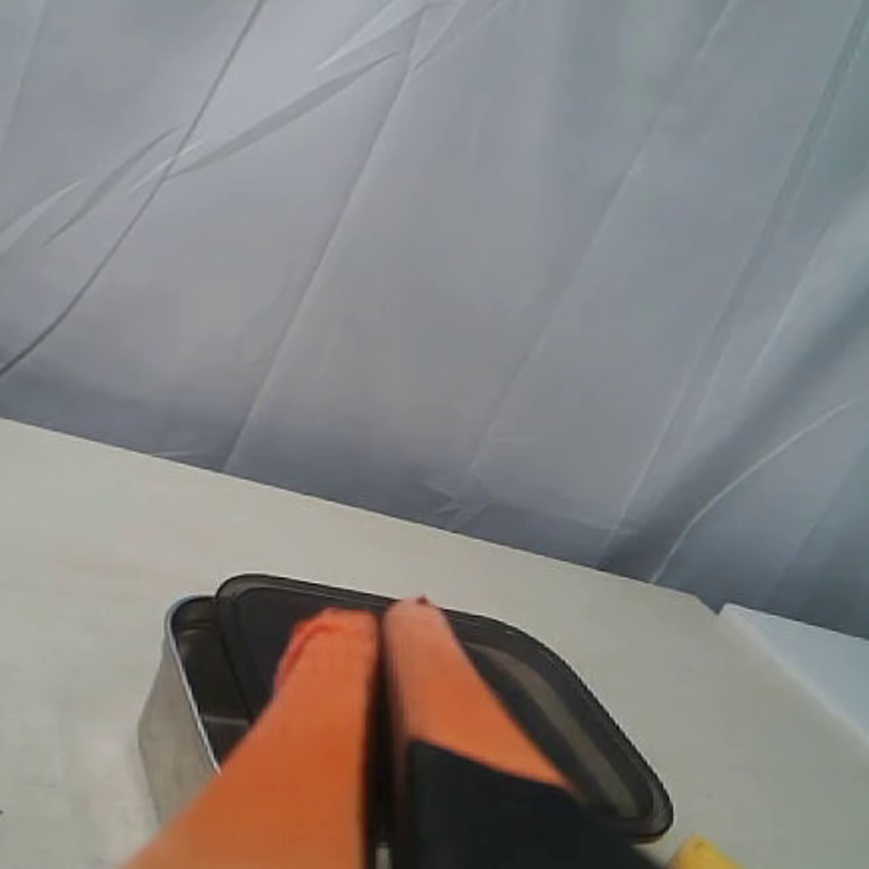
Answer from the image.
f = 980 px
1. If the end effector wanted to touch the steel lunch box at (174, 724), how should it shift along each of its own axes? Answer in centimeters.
left 8.2 centimeters / down 19.0 centimeters / forward 23.6 centimeters
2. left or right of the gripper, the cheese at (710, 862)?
right
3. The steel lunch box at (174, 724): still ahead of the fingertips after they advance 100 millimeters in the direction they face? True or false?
true
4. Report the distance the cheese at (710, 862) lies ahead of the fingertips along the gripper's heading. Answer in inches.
11.1 inches
